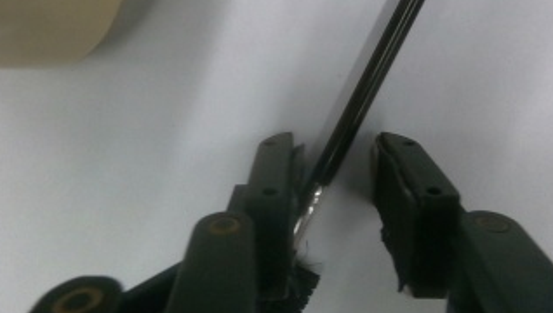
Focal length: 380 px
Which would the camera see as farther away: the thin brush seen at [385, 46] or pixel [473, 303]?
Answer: the thin brush seen at [385, 46]
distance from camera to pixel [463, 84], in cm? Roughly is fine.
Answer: 10cm
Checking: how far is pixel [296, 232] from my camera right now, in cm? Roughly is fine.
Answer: 11cm
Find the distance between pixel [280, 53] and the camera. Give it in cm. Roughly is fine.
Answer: 10cm
